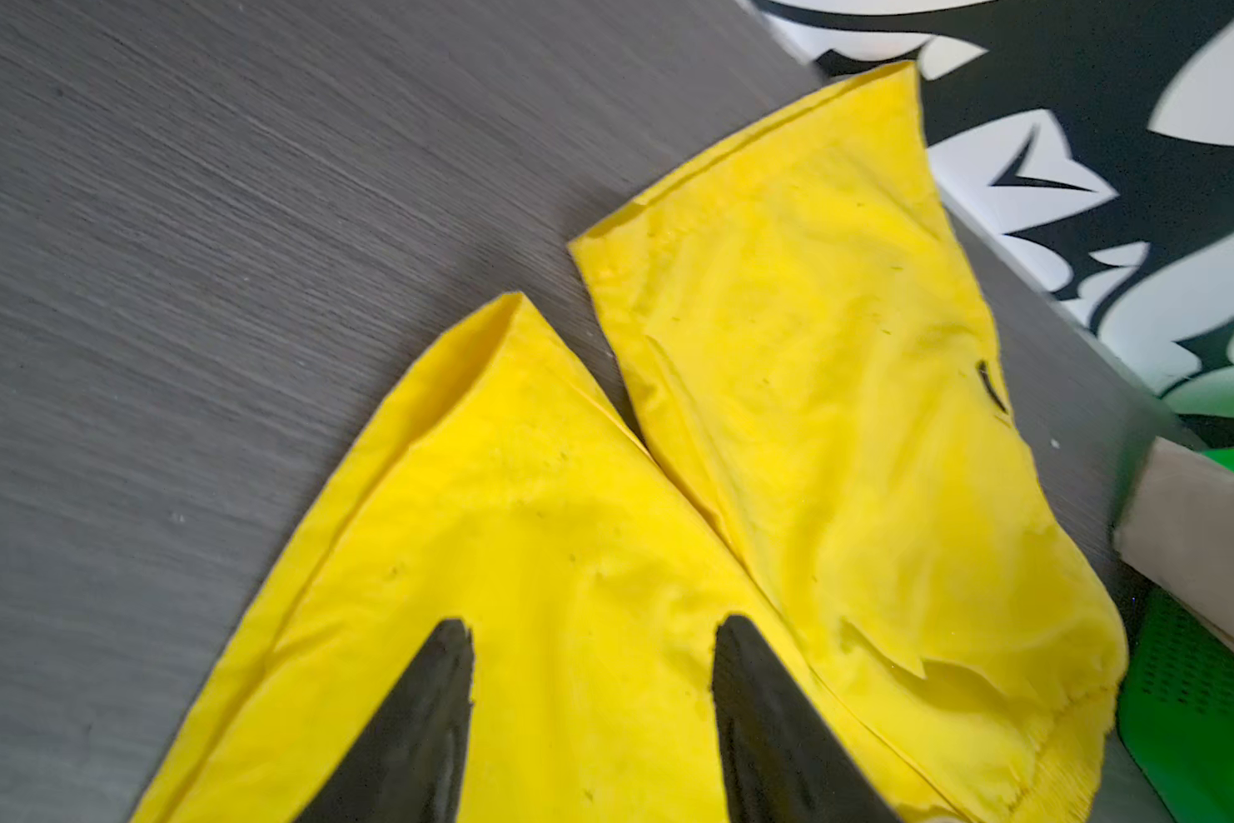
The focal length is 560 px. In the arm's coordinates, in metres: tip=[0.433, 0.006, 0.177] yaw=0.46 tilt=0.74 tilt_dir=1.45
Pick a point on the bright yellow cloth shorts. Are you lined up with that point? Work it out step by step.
Bright yellow cloth shorts: at (827, 502)
Where the gripper would land if it went straight down: (411, 516)
Error right in the picture: about 0.246 m
Error up in the picture: about -0.011 m (as if seen from straight overhead; perspective puts the point's pixel above the landing spot)
Picture right, in the arm's axes = (cos(yaw), sin(yaw)) = (cos(0.46), sin(0.46)) = (0.896, 0.444)
Picture up, in the arm's axes = (-sin(yaw), cos(yaw)) = (-0.444, 0.896)
Move = error right * picture right + error up * picture up = 0.246 * (0.896, 0.444) + (-0.011) * (-0.444, 0.896) = (0.225, 0.099) m
Target = tip + move = (0.433, 0.006) + (0.225, 0.099) = (0.658, 0.105) m
Length of the move = sqrt(0.225^2 + 0.099^2) = 0.246 m
Lined up (within 0.02 m)? 0.246 >= 0.02, so no
